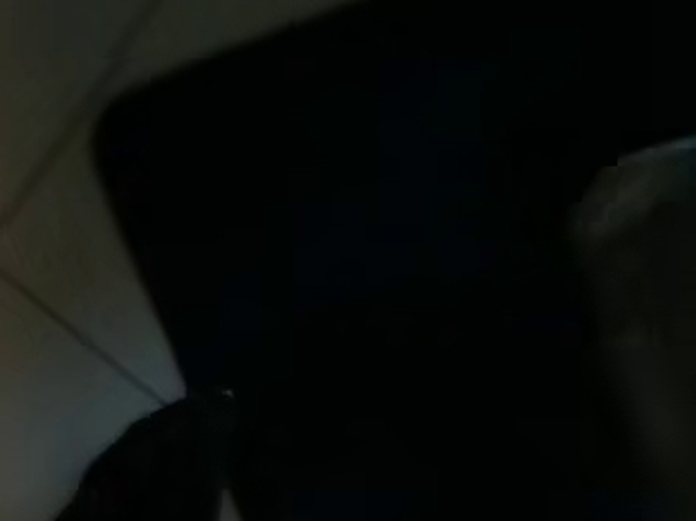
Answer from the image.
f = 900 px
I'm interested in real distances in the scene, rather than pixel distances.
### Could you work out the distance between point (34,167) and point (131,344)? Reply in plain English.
The vector from point (34,167) to point (131,344) has a length of 14.0 cm.

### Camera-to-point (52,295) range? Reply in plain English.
Point (52,295) has a depth from the camera of 64.9 cm.

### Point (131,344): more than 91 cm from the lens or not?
Nope.

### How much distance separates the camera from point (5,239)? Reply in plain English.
Seen from the camera, point (5,239) lies at a depth of 65.4 cm.

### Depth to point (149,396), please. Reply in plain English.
The scene depth at point (149,396) is 64.1 cm.

